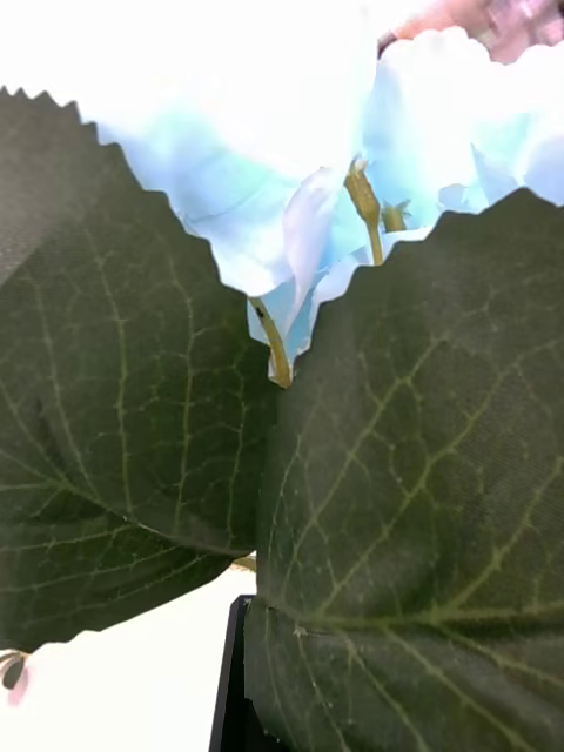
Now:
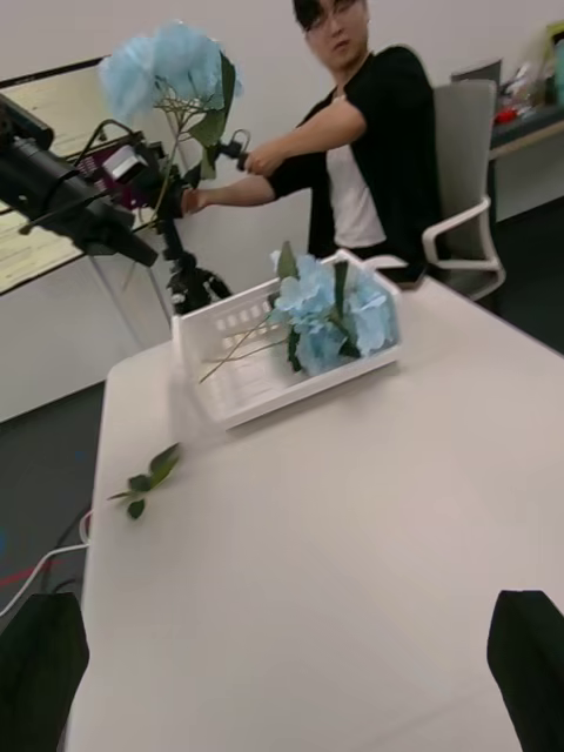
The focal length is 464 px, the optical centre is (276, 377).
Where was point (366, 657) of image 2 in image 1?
out of view
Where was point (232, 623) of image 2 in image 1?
out of view
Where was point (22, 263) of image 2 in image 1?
out of view
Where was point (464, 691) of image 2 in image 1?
out of view
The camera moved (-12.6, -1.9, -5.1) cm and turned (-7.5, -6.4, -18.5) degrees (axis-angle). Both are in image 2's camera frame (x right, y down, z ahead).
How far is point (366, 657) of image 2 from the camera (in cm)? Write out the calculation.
Same point in image 1: out of view, so can't triangulate
Depth ≈ 42.3 cm
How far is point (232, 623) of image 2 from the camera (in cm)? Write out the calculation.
Same point in image 1: out of view, so can't triangulate
Depth ≈ 48.9 cm
